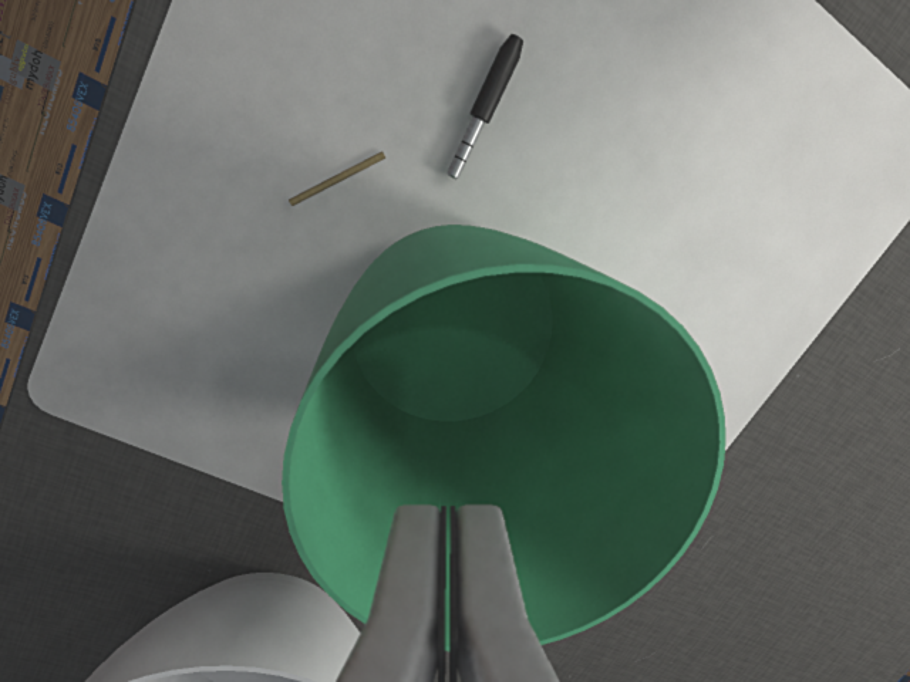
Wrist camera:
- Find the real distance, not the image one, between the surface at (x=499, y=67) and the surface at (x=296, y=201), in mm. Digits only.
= 114
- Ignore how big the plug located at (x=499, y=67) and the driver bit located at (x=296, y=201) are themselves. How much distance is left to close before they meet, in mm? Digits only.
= 30
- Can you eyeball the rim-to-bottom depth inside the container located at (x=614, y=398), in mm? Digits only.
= 142
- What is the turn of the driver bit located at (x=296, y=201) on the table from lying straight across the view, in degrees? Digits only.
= 26
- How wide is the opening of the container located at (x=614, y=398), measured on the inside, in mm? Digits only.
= 123
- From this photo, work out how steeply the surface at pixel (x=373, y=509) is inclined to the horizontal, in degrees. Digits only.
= 89
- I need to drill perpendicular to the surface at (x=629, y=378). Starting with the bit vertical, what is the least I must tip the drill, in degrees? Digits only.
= 88
